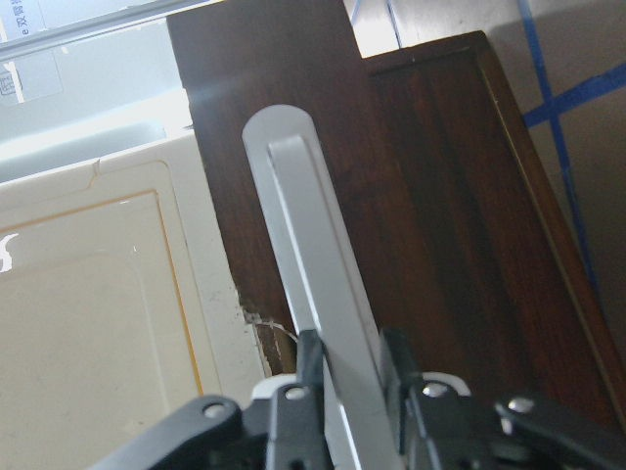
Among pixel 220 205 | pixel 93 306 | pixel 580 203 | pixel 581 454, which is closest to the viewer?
pixel 581 454

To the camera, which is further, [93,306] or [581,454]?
[93,306]

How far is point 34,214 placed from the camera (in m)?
0.302

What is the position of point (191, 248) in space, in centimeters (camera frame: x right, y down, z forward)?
(-8.4, 1.0, 29.8)

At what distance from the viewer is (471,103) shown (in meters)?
0.307

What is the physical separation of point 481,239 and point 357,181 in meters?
0.131

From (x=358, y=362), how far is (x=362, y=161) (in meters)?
0.086

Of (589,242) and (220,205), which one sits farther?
(589,242)

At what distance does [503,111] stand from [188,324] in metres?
0.248

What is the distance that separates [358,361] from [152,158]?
0.755 feet

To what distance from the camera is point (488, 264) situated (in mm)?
285

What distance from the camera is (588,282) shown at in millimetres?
280

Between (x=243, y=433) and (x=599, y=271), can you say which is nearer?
(x=243, y=433)

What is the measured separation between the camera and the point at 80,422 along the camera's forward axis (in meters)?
0.281

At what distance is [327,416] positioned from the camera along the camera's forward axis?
0.149m

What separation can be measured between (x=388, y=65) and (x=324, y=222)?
0.200 m

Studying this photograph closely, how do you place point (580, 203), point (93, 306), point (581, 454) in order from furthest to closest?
point (93, 306) → point (580, 203) → point (581, 454)

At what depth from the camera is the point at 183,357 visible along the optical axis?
28.5 centimetres

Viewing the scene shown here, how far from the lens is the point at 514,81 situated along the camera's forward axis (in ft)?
0.985

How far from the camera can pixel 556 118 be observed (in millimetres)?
270

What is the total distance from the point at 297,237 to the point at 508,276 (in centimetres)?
18.2

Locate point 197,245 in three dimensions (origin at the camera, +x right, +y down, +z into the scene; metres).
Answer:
(-0.080, 0.008, 0.298)

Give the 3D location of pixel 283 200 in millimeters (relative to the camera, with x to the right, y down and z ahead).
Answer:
(-13, -11, 155)
